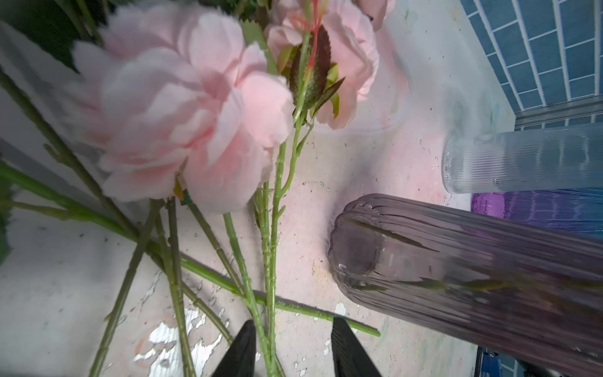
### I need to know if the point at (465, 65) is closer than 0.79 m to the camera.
yes

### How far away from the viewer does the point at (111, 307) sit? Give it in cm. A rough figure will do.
Approximately 11 cm.

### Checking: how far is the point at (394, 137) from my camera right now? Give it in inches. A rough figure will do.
Depth: 10 in.

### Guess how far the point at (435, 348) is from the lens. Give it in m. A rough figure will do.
Depth: 0.37 m.

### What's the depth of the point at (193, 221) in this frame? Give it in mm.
The depth is 134 mm.

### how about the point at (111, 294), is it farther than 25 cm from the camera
no

